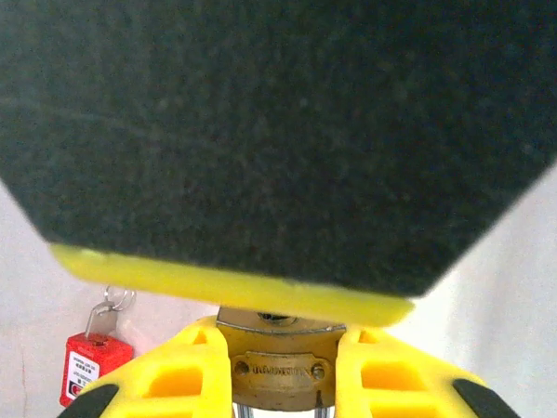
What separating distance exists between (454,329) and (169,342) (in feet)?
0.419

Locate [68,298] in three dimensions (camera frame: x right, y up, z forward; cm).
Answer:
(-15.2, -6.5, 26.3)

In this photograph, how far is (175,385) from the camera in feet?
0.235

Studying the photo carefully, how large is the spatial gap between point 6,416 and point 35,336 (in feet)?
0.249

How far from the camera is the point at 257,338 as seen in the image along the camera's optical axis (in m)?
0.081

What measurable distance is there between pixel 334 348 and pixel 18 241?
30.6 centimetres

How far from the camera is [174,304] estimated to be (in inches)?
8.73

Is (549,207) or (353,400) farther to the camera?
(549,207)

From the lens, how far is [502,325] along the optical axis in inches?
5.86

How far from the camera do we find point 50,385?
269mm

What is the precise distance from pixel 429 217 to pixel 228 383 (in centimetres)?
5.0

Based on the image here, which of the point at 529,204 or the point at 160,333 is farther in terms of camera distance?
the point at 160,333

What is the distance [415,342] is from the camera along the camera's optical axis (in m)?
0.163

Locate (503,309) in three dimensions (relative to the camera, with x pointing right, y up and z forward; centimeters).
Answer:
(9.2, -4.1, 14.9)

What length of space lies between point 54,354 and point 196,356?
0.257 m

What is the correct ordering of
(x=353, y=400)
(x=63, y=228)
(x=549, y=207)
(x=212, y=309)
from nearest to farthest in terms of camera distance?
(x=63, y=228)
(x=353, y=400)
(x=549, y=207)
(x=212, y=309)

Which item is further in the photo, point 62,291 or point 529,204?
point 62,291

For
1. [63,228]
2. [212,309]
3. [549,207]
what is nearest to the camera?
[63,228]

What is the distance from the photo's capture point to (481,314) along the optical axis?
0.152 meters

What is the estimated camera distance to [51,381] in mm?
269

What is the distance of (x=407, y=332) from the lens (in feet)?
0.541

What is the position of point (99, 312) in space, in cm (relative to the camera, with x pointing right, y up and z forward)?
(-11.4, -6.6, 23.2)
